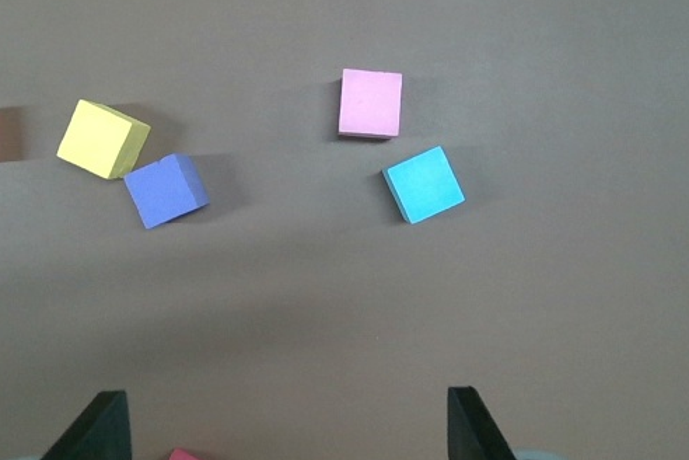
The range from the camera to the pink block near 370,93 is 0.536 metres.
In this image, the sharp-edged yellow cube near 102,142 sits on the gripper's left.
The gripper is lined up with the blue block near 423,184 once it moves 0.112 metres right and 0.029 metres up.
The side offset from the fingertips to the pink block near 370,93 works out to 0.059 metres right.
To line up on the pink block near 370,93, the camera view shows the gripper should go up.
The forward offset of the sharp-edged yellow cube near 102,142 from the gripper's fingertips along the gripper's pointing direction is 0.392 metres.
In this camera frame, the fingers aim at the sharp-edged yellow cube near 102,142 once they move up.
